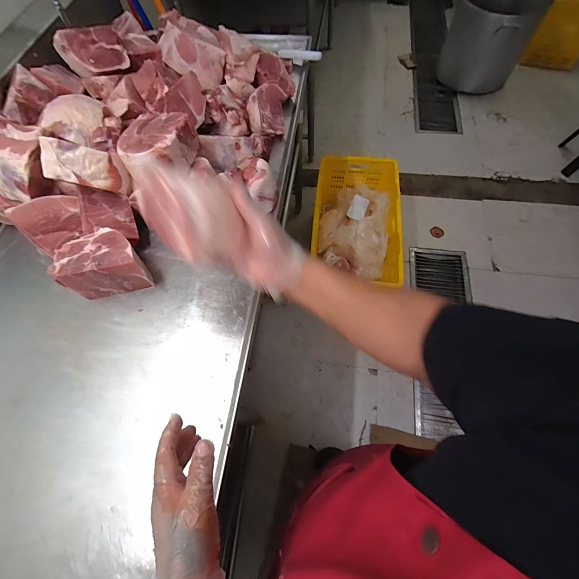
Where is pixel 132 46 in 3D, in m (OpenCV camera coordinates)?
(-0.419, -0.646, 0.747)

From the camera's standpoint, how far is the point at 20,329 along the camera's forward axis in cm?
59.7

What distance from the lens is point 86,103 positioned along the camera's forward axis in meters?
0.635

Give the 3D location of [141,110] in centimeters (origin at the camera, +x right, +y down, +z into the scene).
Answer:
(-36.8, -44.4, 69.6)

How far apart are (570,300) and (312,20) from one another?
178.0 cm

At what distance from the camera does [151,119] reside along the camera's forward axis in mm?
587

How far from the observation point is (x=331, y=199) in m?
1.550

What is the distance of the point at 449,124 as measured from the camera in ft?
6.352

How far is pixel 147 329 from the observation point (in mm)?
571

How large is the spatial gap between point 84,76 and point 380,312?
93.3 centimetres

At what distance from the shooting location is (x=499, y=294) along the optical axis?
4.830ft

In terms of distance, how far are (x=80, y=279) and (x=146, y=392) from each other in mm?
247

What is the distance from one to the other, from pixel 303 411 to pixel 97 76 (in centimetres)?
135.7

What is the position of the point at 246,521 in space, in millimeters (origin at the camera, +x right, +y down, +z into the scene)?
(-154, 834, 1010)

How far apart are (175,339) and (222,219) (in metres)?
0.325

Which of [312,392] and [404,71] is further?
[404,71]

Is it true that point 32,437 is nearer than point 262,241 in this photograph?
No

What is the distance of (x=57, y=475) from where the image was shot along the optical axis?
47.7cm

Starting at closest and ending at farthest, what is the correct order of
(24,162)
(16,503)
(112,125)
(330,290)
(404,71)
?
1. (330,290)
2. (16,503)
3. (24,162)
4. (112,125)
5. (404,71)

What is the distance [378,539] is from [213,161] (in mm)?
734

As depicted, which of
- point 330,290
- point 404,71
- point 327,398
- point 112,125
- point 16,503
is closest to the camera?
point 330,290

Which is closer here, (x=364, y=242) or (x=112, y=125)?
(x=112, y=125)

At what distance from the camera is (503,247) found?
1575mm
